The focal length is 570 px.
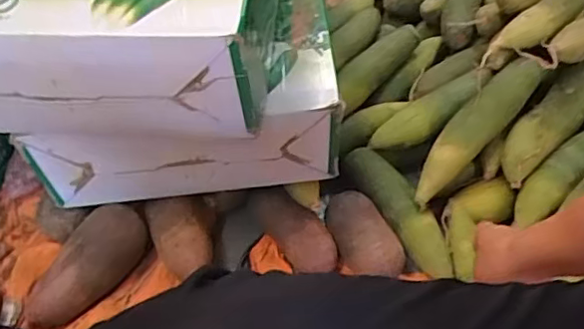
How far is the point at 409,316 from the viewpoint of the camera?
0.291 metres

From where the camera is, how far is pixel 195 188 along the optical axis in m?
0.702

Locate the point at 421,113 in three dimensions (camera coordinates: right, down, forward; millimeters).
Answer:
(180, -71, 795)

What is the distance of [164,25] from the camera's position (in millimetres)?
464

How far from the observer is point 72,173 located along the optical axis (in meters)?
0.662

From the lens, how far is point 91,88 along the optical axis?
20.21 inches

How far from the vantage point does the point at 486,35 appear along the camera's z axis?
0.864m

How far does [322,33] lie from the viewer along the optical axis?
2.191ft

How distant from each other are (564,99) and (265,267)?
458 mm

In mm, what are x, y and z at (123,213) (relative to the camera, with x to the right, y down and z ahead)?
(-206, 60, 695)

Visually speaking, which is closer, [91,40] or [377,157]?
[91,40]

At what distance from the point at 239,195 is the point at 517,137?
37.7cm

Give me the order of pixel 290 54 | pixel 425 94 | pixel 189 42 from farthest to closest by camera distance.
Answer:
pixel 425 94 → pixel 290 54 → pixel 189 42

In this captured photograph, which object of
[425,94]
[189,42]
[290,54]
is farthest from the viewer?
[425,94]

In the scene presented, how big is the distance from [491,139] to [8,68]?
0.577m

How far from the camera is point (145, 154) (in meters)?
0.630

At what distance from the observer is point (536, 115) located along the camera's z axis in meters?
0.763

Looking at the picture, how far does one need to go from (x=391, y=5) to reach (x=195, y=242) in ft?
1.829

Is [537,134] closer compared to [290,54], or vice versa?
[290,54]

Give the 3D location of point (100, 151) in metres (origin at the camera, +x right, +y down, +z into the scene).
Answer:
(-0.210, -0.015, 0.625)

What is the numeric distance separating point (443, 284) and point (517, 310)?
0.140ft

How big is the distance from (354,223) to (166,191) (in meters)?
0.237

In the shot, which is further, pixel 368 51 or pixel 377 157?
pixel 368 51
